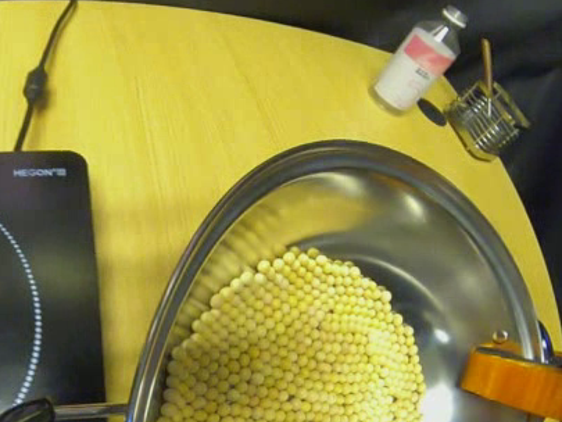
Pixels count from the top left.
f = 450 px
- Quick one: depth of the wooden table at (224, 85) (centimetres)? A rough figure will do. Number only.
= 44
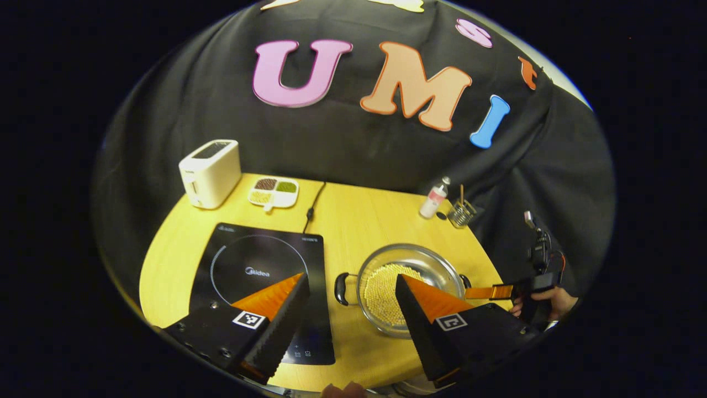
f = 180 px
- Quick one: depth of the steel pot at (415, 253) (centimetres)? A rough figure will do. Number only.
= 40
